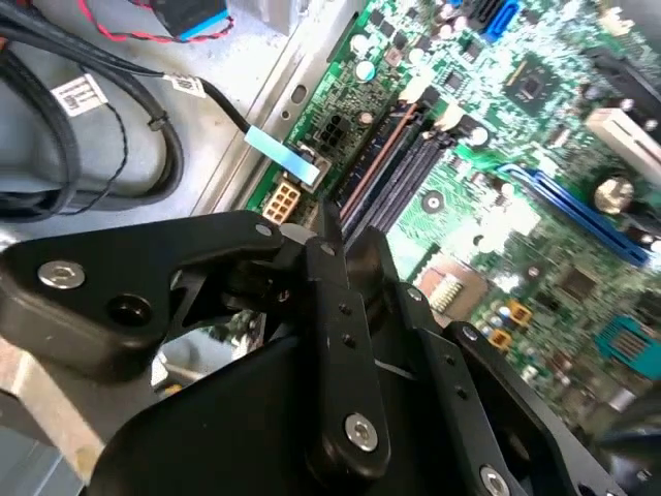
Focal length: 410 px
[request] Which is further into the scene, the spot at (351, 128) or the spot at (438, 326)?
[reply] the spot at (351, 128)
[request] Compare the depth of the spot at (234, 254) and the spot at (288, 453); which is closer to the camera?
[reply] the spot at (288, 453)
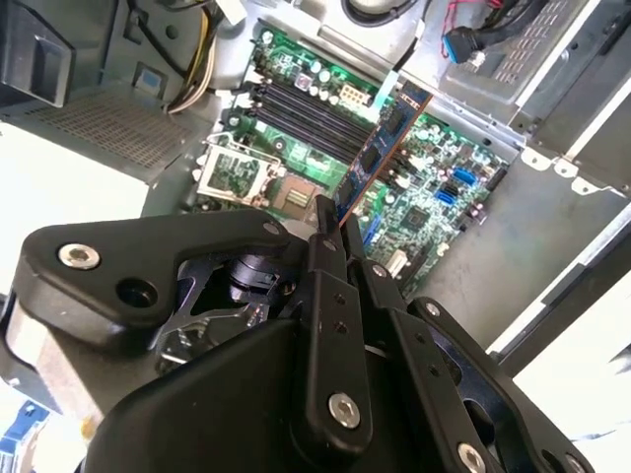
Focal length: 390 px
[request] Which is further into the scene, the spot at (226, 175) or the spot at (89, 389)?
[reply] the spot at (226, 175)
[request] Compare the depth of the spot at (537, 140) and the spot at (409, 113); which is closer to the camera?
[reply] the spot at (409, 113)
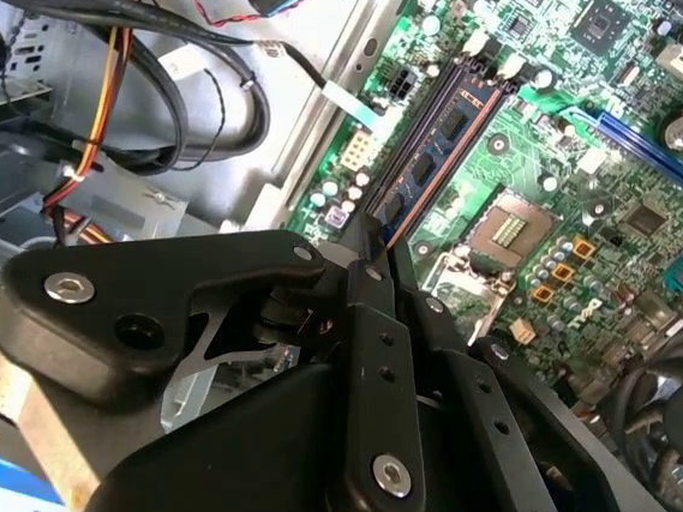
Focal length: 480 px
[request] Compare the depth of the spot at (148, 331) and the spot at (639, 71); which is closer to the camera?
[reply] the spot at (148, 331)
